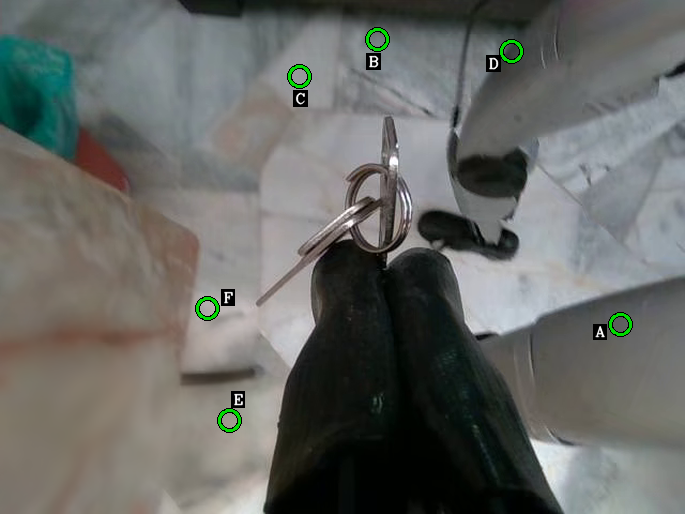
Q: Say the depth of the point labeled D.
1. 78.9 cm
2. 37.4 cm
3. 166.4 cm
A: 2
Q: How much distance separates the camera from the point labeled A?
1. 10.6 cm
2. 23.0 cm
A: 2
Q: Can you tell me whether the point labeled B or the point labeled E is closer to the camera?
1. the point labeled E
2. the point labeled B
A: 1
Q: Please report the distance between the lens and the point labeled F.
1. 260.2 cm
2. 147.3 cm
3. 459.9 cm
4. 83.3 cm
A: 4
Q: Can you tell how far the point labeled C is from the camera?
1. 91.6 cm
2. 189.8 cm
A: 1
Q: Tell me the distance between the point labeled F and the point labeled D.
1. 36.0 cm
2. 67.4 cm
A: 2
